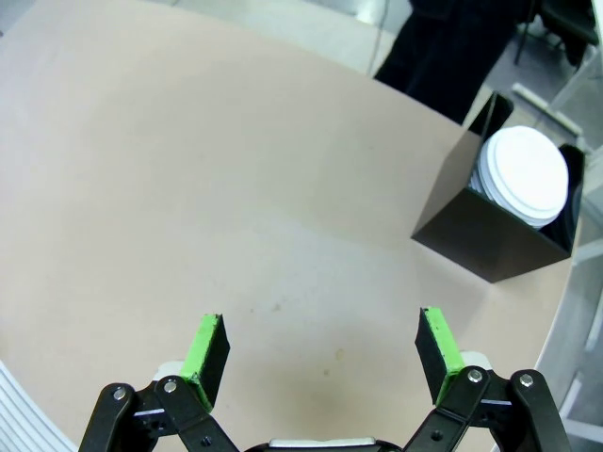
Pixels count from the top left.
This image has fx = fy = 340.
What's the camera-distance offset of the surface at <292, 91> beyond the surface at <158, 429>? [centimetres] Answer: 32.0
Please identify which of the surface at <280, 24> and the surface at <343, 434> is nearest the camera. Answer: surface at <343, 434>
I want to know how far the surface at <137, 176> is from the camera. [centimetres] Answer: 38.1
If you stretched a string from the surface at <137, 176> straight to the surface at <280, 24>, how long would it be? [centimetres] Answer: 158.1
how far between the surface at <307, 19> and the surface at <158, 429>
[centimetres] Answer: 191.6
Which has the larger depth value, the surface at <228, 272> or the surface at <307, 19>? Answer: surface at <307, 19>
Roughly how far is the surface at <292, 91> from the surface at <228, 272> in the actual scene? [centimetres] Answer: 23.6
